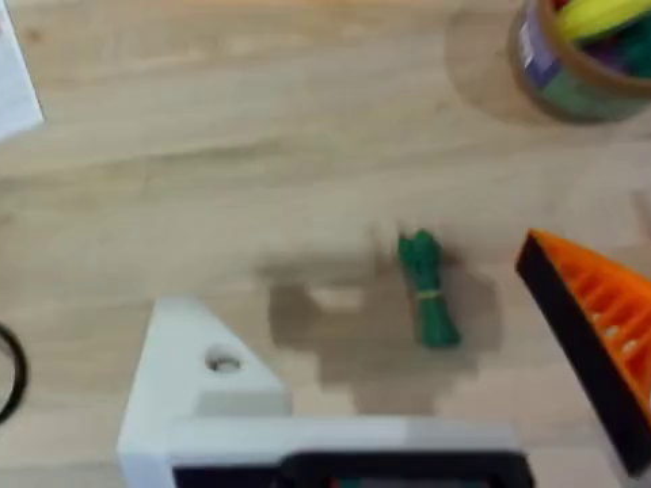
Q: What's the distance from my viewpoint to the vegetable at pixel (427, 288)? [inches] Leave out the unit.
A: 17.2
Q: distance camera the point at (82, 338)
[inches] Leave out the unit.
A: 17.2
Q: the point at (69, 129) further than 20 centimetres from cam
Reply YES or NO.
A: YES
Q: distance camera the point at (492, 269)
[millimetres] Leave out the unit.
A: 440
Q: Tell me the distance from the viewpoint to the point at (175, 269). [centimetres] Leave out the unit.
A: 44.8
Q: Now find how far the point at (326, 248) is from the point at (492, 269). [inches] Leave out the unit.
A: 5.7
